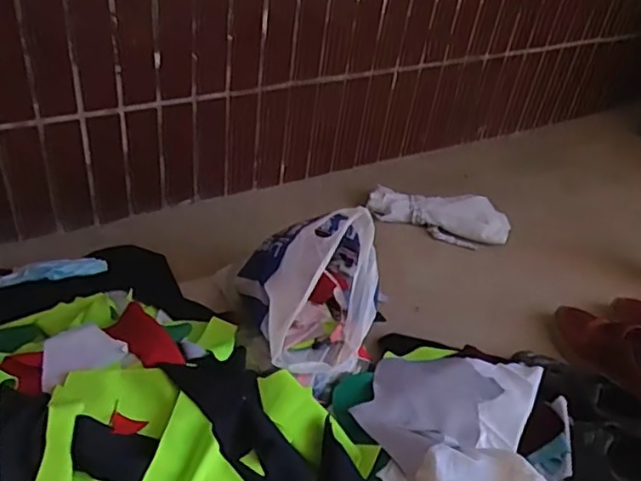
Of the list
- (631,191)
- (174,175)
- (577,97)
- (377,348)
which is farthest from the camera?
(577,97)

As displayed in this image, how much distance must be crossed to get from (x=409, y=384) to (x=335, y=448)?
0.175 m

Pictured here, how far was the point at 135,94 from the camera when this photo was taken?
106.7 cm

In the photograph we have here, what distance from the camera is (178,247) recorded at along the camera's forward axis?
1238 mm

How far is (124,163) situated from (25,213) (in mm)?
192

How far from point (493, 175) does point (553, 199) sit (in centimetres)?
15.6

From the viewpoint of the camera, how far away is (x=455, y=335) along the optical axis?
1.106 meters

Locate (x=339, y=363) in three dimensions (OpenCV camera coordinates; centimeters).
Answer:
(2.8, 18.0, 89.0)

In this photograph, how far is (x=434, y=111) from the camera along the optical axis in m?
1.442

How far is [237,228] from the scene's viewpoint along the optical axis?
125.8cm

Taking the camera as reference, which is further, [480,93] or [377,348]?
[480,93]

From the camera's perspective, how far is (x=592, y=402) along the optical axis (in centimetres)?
91.1

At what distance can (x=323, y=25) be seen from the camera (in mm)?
1160

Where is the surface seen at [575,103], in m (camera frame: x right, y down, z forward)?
(0.694, -0.373, 1.655)

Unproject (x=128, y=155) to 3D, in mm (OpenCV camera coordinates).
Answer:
(-355, -157, 1128)

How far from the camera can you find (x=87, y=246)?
3.776ft

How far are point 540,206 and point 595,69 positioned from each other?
51.3 centimetres

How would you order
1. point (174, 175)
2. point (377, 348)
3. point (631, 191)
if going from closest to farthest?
point (377, 348) → point (174, 175) → point (631, 191)

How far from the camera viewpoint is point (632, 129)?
1.646m

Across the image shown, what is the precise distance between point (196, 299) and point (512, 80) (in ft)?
3.194

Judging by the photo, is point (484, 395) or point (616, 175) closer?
point (484, 395)

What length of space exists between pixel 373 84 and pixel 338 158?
0.182m

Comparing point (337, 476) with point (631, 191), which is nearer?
point (337, 476)
